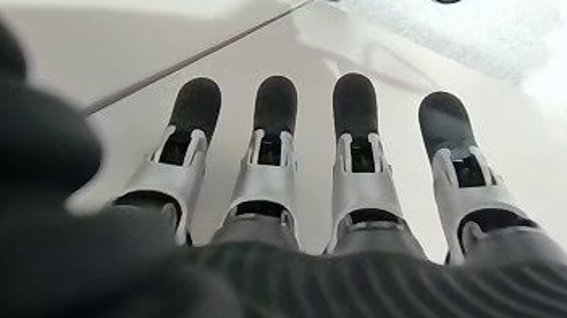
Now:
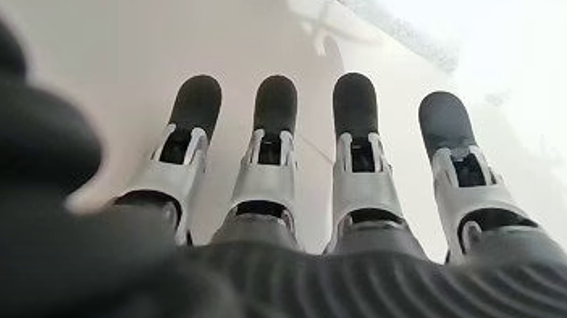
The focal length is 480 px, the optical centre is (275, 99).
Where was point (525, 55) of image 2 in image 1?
out of view
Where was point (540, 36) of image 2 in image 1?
out of view
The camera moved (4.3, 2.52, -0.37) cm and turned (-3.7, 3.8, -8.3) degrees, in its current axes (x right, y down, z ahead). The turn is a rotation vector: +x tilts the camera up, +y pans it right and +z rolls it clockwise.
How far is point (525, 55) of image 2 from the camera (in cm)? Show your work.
In image 1: out of view, so can't triangulate
Depth by eye: about 59.1 cm
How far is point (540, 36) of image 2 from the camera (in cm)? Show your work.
In image 1: out of view, so can't triangulate
Depth by eye: about 58.2 cm
